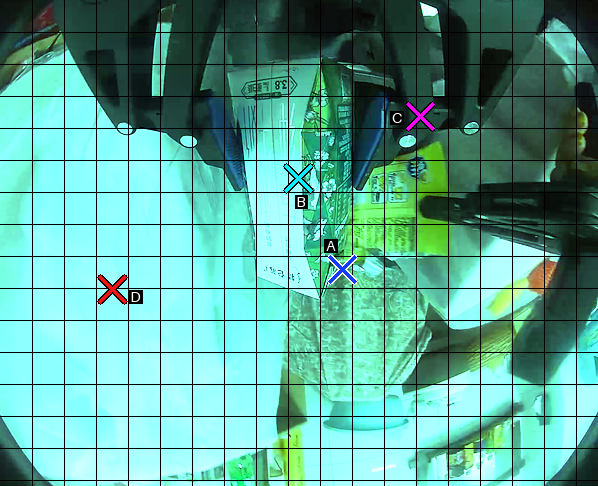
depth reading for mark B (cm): 9.3
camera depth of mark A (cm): 89.7
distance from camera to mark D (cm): 13.0
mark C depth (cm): 6.1
